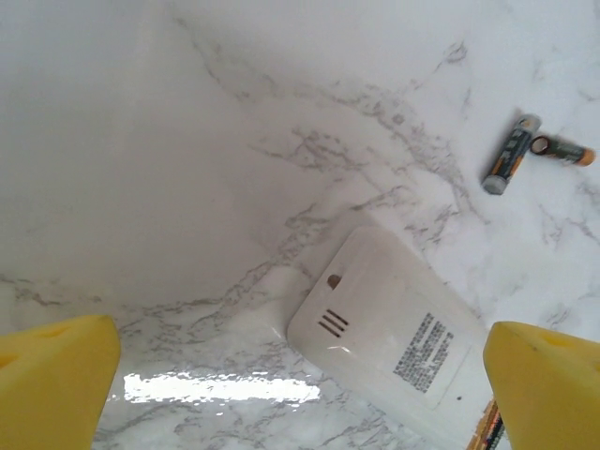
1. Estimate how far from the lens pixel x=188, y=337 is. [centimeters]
11.5 centimetres
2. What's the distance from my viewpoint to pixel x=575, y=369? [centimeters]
6.7 centimetres
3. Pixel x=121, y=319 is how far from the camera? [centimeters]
10.5 centimetres
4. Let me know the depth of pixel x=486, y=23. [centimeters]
16.4 centimetres
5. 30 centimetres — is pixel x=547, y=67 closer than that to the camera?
Yep
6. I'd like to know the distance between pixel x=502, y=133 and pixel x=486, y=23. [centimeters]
5.0 centimetres
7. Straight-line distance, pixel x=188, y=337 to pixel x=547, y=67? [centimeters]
21.2 centimetres
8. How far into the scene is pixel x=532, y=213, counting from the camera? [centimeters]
19.1 centimetres
